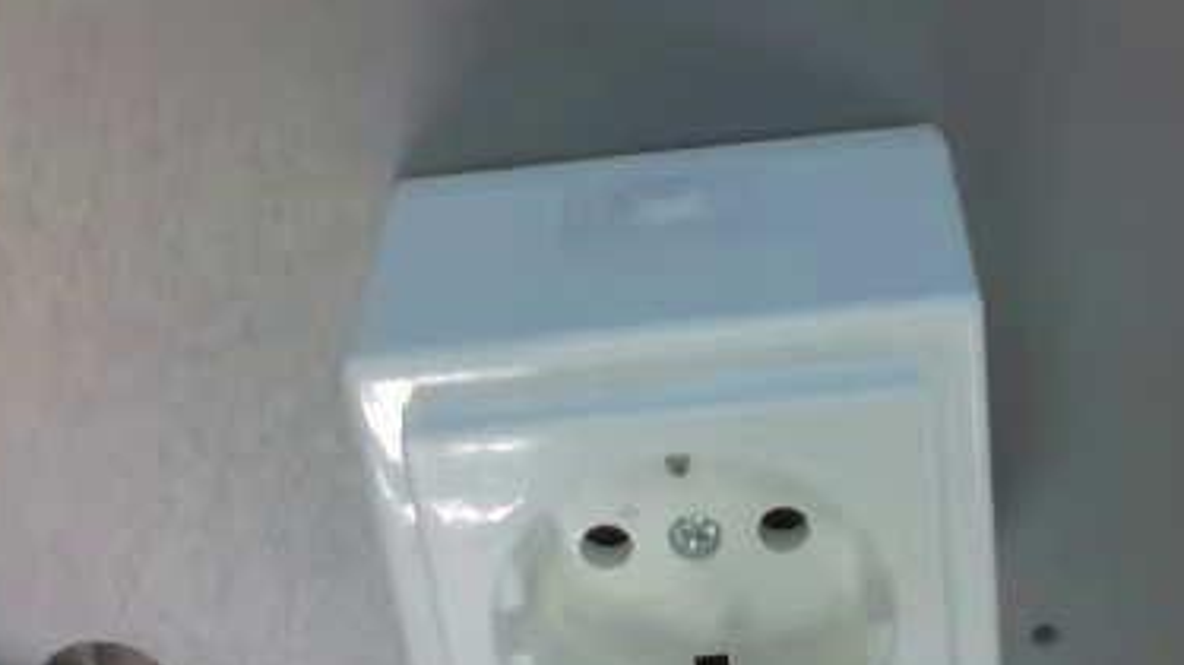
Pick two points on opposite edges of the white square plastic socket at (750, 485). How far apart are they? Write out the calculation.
Real size ~ 5.9 cm
Edge pixels: (381, 519), (987, 464)
Size in the image = sqrt((987 - 381)**2 + (519 - 464)**2) = 608 px
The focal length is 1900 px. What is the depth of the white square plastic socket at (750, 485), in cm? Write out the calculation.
Depth = focal length * real size / size in the image = 1900 * 5.9 / 608 = 18.4 cm
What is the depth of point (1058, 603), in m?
0.24
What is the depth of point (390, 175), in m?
0.22
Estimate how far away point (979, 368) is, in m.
0.18
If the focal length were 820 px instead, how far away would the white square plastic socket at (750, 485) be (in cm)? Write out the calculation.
Depth = focal length * real size / size in the image = 820 * 5.9 / 608 = 8.0 cm
